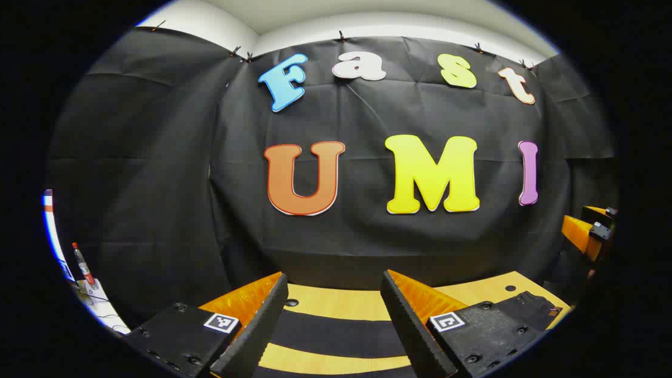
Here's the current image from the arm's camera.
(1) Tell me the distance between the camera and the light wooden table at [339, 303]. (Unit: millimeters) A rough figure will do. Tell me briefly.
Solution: Roughly 526 mm.
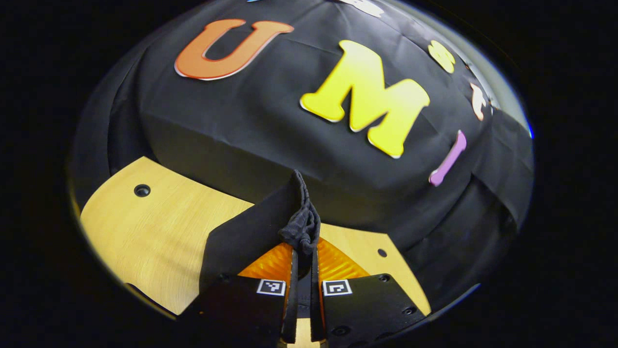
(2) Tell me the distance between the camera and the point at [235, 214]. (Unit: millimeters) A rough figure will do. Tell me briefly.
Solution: Roughly 394 mm.
